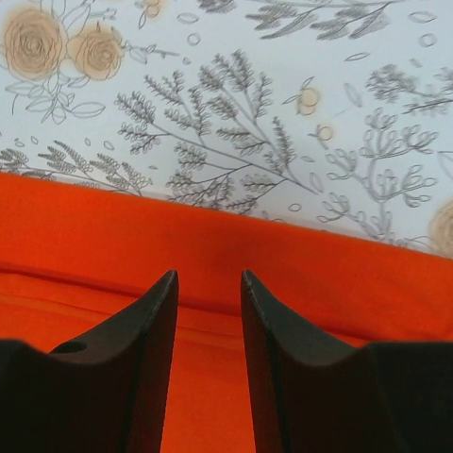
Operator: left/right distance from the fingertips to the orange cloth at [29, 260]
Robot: Left 10.9 centimeters
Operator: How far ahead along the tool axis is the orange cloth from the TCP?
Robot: ~4.8 centimeters
